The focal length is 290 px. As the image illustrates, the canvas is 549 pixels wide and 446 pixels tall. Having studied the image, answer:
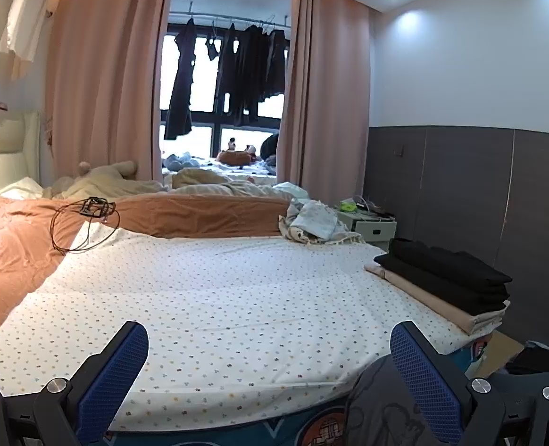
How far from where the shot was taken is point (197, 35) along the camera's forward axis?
7.247 ft

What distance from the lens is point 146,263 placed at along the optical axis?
0.890 m

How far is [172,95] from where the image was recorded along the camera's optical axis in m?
2.209

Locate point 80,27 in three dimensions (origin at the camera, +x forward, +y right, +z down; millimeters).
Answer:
(1369, -1360, -1433)

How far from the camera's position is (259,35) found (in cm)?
228.3

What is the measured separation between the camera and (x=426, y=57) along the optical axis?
176.9 centimetres

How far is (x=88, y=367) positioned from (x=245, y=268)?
0.852 metres

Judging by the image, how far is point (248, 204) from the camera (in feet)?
4.582

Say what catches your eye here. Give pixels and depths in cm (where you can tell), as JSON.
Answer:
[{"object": "dotted white sheet", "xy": [218, 297], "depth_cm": 70.2}, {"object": "crumpled pale garment", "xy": [312, 224], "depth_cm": 131.1}, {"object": "black cable", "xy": [80, 226]}]

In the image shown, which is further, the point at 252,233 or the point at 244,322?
the point at 252,233

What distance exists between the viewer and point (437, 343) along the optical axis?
1.798 ft

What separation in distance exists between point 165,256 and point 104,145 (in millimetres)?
1276

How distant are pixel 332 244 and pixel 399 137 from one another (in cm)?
142.5

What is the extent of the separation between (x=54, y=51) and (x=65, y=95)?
0.390 m

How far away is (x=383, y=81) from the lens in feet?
7.421

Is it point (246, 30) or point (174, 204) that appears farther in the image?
point (246, 30)

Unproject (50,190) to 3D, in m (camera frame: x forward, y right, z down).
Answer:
(1.407, -1.389, -0.222)

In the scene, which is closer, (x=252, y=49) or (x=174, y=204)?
(x=174, y=204)
